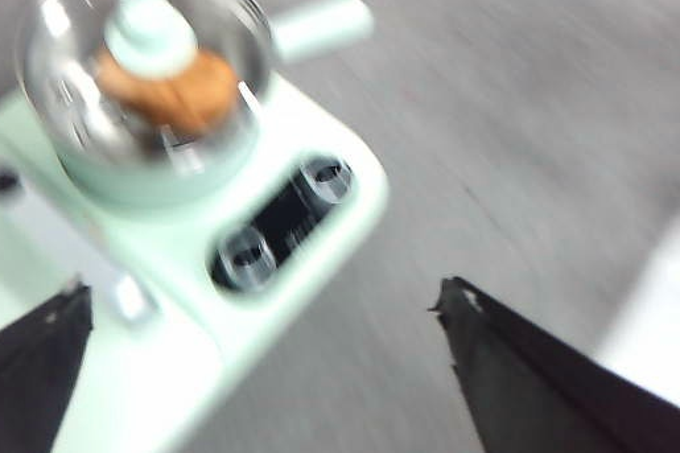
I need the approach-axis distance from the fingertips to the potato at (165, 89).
24.5 centimeters
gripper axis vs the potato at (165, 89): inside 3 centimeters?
no
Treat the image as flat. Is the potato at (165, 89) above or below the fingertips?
above
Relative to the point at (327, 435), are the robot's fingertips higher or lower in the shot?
higher
